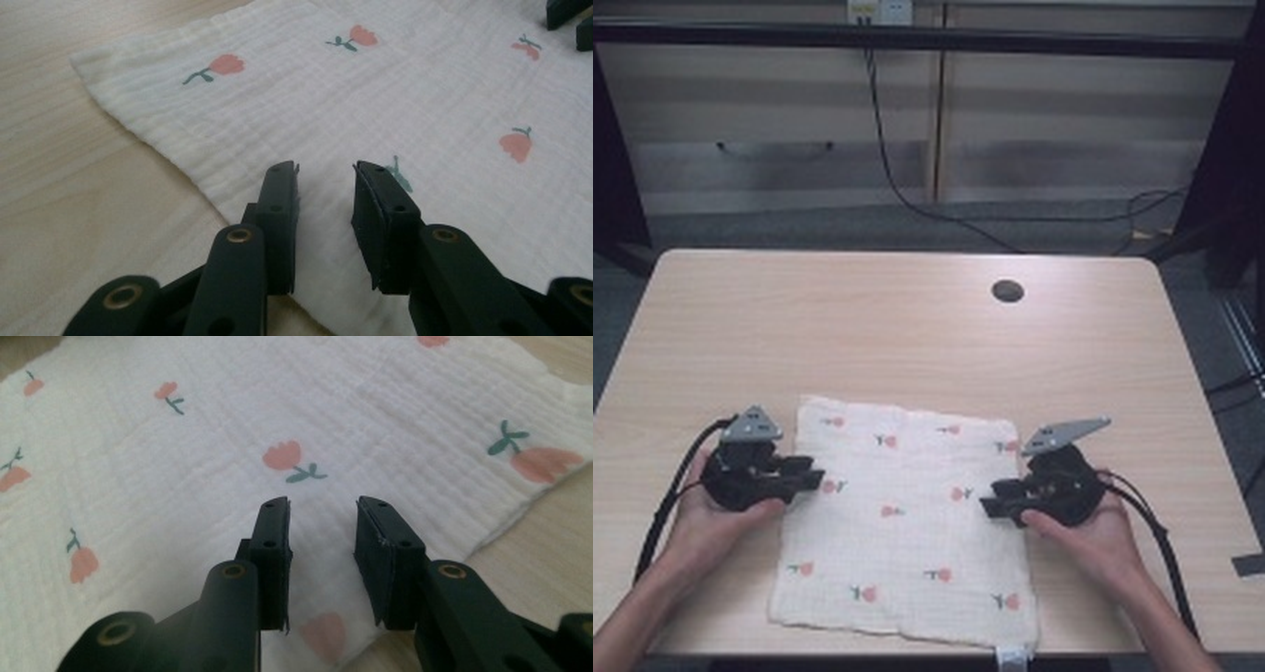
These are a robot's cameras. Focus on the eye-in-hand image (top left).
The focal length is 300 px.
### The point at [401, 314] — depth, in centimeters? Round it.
It's 9 cm away.

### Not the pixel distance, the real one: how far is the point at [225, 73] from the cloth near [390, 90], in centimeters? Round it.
My estimate is 8 cm.

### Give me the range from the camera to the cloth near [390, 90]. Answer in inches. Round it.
It's about 6 in away.

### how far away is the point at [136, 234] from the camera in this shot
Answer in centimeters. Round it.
I'd estimate 10 cm.

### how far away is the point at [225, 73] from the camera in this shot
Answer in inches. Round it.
Close to 6 in.

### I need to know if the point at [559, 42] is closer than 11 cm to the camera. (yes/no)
no

